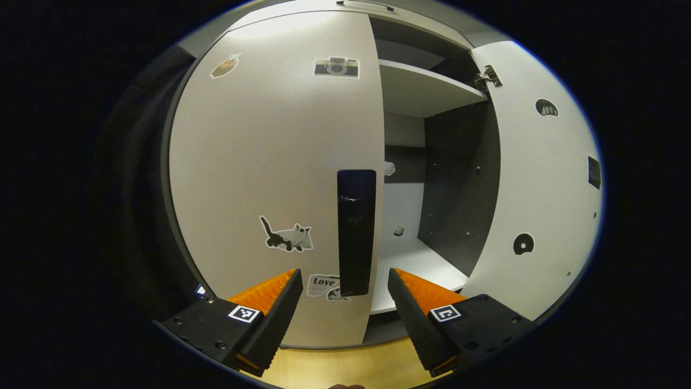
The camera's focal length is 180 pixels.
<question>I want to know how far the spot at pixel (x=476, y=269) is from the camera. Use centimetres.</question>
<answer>26.2 cm</answer>
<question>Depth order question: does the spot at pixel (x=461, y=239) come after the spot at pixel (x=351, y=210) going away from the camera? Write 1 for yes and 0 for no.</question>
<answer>1</answer>
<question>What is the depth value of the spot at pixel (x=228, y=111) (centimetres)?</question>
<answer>12.9 cm</answer>
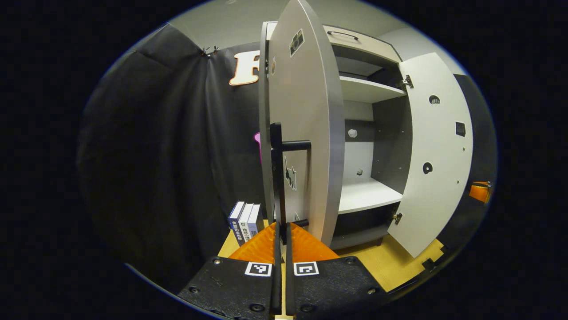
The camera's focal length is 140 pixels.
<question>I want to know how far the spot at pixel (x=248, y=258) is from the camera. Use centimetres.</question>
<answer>6.6 cm</answer>
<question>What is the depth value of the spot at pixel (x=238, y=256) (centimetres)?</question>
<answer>6.8 cm</answer>
